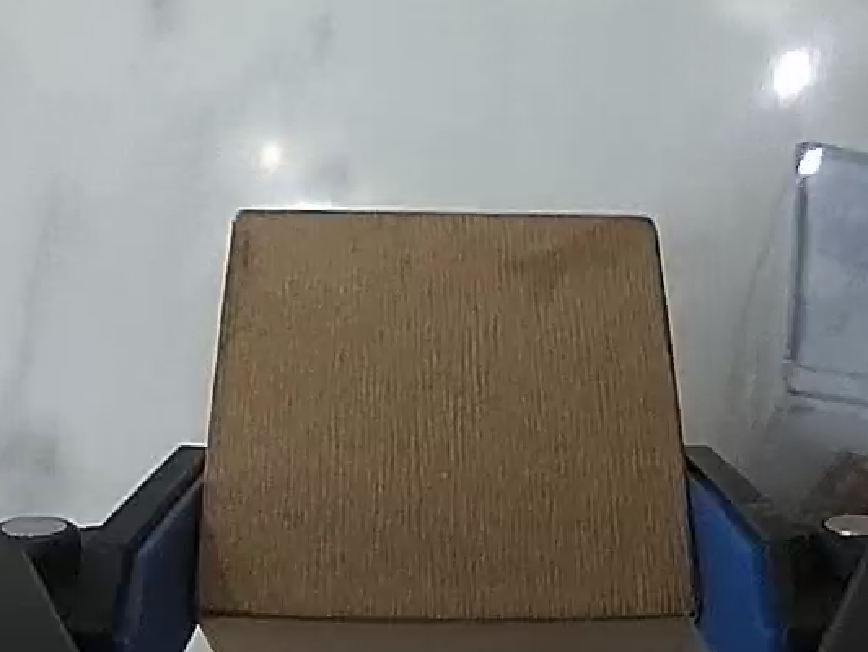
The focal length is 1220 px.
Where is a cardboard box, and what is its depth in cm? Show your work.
Pixel: (445, 429)
Endpoints: (204, 456), (685, 466)
Size in the image = sqrt((685 - 204)^2 + (466 - 456)^2) = 481 px
Actual size ≈ 5.4 cm
Distance = focal length * actual size / size in the image = 1220 * 5.4 / 481 = 13.7 cm
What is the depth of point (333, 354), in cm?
14.2
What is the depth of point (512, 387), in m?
0.140
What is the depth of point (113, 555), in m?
0.105
